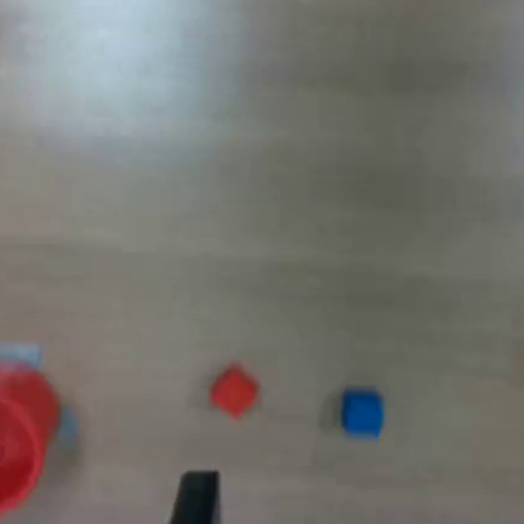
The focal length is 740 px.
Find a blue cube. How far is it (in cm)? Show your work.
Location: (363, 403)
Endpoints: (363, 388), (363, 437)
Span in the image = 437 − 388 = 49 px
Actual span ≈ 3.7 cm
Depth = focal length × actual span / span in the image = 740 × 3.7 / 49 = 55.9 cm
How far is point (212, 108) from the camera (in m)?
0.519
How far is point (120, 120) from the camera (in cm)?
51.8
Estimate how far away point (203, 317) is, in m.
0.544
